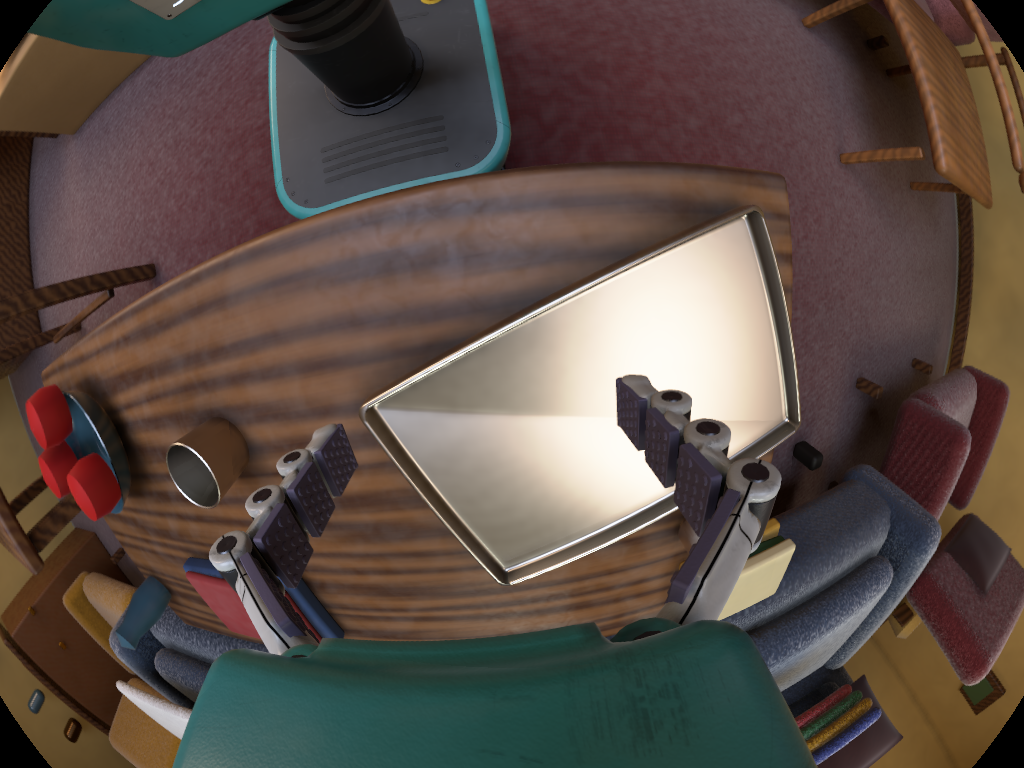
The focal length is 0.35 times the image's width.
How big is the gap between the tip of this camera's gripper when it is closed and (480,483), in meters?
0.311

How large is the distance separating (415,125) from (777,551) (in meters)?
0.998

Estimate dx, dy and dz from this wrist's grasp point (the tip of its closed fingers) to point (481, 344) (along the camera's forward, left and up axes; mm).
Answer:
(203, 16, 56)

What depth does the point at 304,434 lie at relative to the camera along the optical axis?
1.340 feet

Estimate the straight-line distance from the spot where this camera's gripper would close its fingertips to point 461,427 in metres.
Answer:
0.268

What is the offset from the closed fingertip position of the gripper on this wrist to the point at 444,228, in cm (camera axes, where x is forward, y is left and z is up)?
(19.2, 5.5, 17.5)

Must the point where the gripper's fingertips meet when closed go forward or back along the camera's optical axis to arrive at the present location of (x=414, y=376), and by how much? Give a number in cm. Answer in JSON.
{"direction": "forward", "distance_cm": 20.9}

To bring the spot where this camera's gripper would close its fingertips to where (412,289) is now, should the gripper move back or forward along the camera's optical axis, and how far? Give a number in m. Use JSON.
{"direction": "forward", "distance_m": 0.211}

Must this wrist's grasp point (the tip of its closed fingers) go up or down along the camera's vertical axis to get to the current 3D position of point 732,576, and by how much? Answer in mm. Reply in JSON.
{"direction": "down", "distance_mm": 23}

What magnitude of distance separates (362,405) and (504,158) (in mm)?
514

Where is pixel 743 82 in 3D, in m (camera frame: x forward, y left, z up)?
(0.667, -0.711, 0.926)

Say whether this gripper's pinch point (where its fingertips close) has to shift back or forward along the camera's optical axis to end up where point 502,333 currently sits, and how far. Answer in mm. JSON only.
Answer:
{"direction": "forward", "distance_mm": 201}

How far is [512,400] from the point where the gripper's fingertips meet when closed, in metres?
0.255

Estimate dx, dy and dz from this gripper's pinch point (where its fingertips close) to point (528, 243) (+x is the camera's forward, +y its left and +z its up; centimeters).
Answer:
(20.3, -3.1, 16.1)

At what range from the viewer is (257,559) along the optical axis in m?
0.077

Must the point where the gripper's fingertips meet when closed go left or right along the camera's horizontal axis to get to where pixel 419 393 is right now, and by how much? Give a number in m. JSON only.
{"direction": "left", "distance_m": 0.089}

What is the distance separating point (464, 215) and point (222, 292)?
31.4 cm

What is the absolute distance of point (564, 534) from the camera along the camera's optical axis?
0.481 m

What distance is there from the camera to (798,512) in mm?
776

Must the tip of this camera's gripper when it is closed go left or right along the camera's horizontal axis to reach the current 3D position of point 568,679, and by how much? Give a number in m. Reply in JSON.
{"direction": "right", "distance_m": 0.020}
